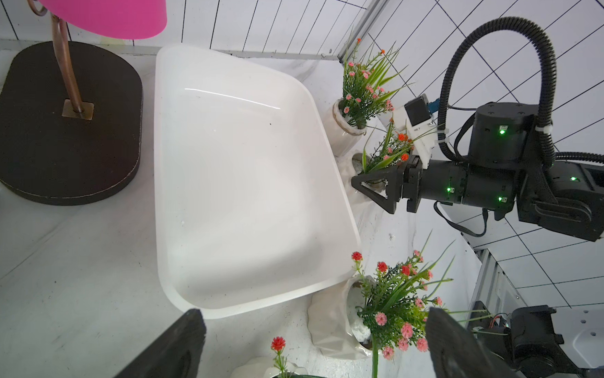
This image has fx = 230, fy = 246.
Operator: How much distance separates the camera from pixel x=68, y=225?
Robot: 24.5 cm.
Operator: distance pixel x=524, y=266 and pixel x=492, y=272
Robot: 7.9 cm.
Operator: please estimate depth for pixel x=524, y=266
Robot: 59.6 cm.
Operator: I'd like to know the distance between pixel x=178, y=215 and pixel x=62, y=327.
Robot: 13.2 cm.
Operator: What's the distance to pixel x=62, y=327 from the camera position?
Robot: 21.4 cm.
